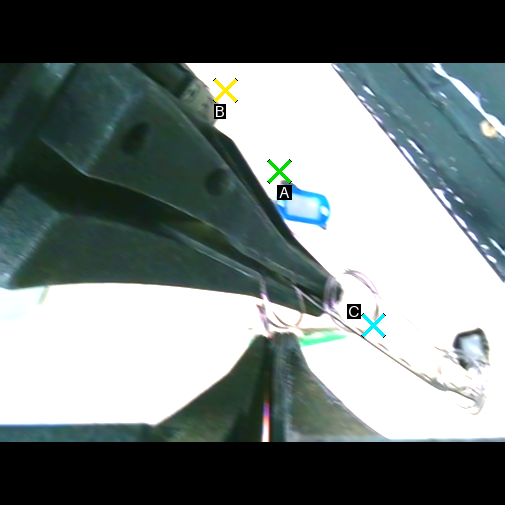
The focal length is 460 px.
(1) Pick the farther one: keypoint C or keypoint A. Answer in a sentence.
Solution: Of the pair keypoint C and keypoint A, the one farther out is keypoint A.
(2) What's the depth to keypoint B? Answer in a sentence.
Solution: Along the camera's viewing axis, keypoint B is 20.1 in out.
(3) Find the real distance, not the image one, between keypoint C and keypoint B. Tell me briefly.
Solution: Straight-line distance, keypoint C to keypoint B: 16.3 in.
